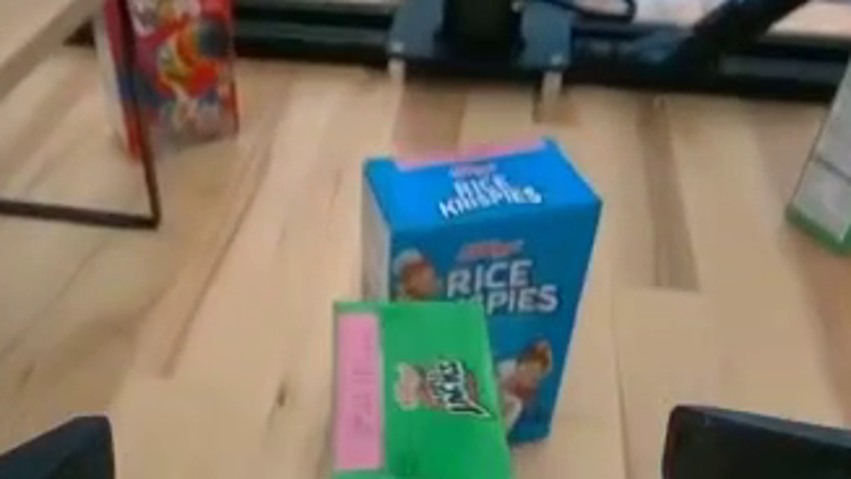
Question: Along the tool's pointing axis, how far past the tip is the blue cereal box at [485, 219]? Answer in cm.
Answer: 17.0 centimeters along the approach axis.

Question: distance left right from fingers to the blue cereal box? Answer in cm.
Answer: Around 4.6 centimeters to the right.

